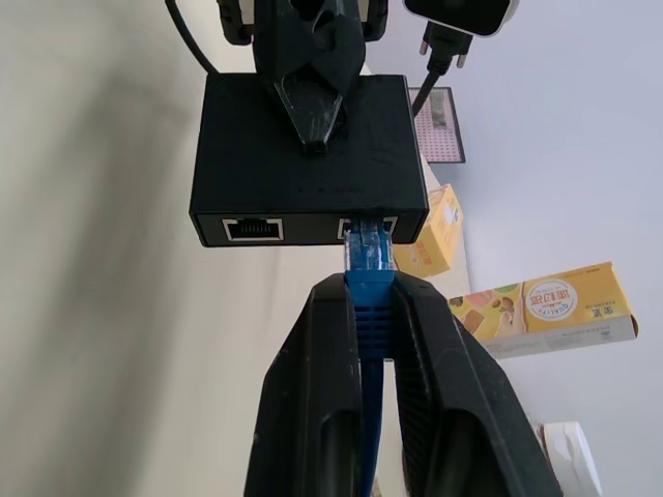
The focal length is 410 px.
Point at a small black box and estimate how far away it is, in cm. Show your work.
Position in the image: (261, 194)
Opposite edges: (197, 159), (420, 159)
Span in pixels = 420 - 197 = 223 px
Real span ≈ 6.1 cm
Depth = focal length · real span / span in pixels = 410 · 6.1 / 223 = 11.2 cm
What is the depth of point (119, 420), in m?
0.173
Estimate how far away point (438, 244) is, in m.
0.471
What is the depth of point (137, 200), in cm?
22.1
